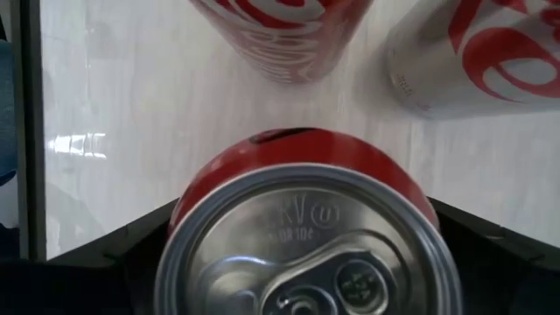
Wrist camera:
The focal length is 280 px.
[request] Sweeping the red cola can near [304, 235] away from the silver cola can near [473, 48] means moving it which way in the image, left or right?
[reply] Left.
[request] Asked to hand over the right-hand one of the two as seen in the picture, which would you give, the silver cola can near [473, 48] or the red cola can near [304, 235]?
[reply] The silver cola can.
